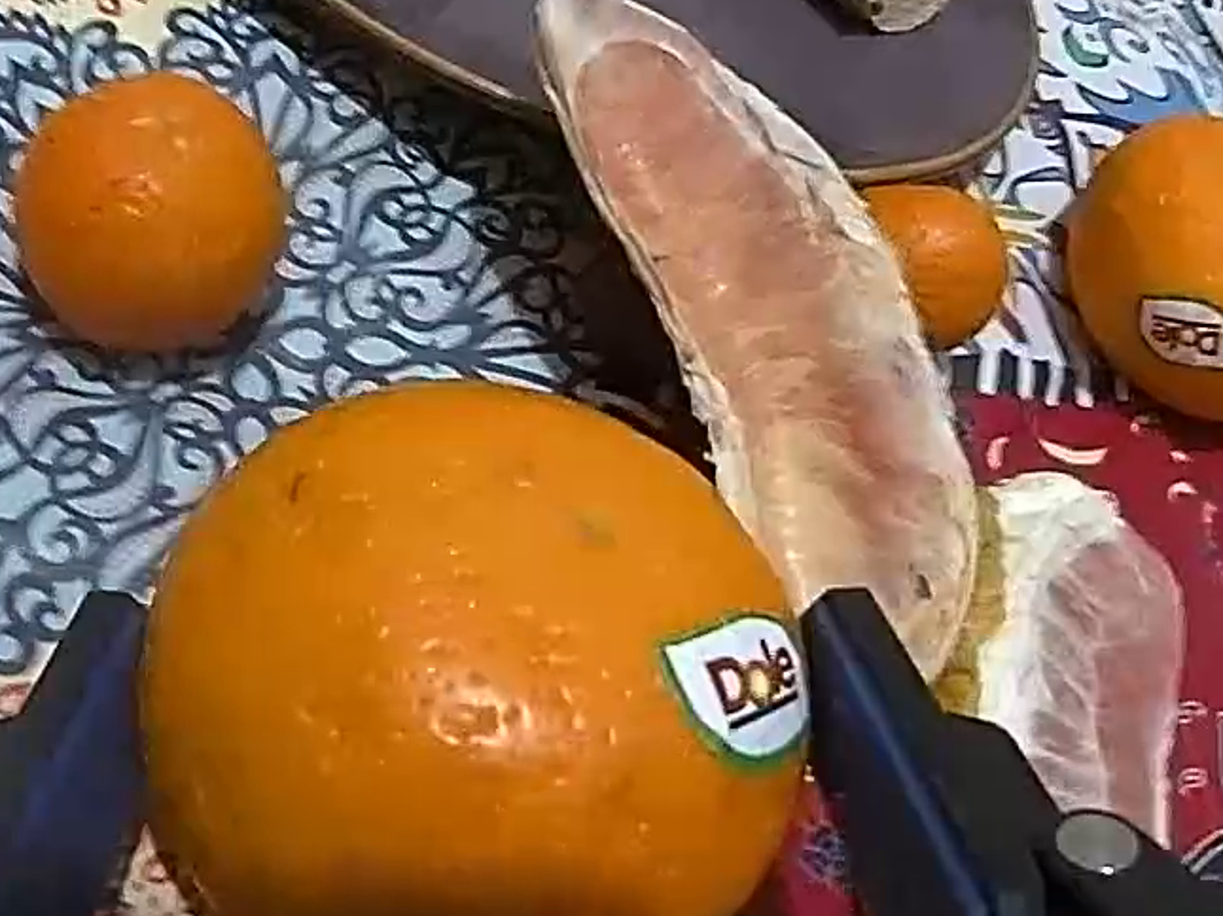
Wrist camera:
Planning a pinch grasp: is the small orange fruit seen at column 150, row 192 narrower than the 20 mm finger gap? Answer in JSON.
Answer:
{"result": false}
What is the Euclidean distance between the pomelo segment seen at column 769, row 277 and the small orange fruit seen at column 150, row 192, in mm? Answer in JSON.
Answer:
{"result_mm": 79}
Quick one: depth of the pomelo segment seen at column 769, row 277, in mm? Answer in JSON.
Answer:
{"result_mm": 147}
